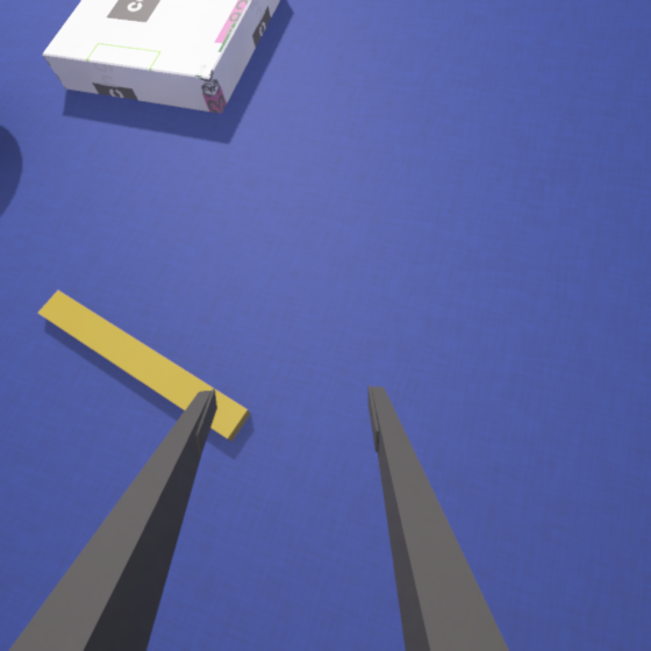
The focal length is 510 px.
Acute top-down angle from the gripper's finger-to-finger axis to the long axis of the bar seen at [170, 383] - 34°
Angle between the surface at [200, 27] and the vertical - 90°
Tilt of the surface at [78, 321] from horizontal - 0°
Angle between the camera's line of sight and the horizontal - 65°
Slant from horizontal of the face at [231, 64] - 90°
